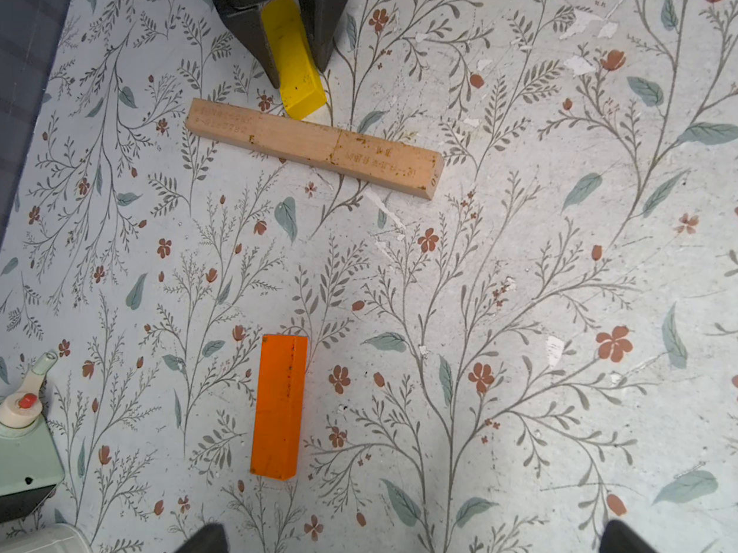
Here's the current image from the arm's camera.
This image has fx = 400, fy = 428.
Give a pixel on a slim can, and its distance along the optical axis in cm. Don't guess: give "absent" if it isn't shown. absent
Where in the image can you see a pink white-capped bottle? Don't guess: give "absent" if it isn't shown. absent
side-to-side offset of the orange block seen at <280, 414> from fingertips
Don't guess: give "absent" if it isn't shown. left: 8.5 cm
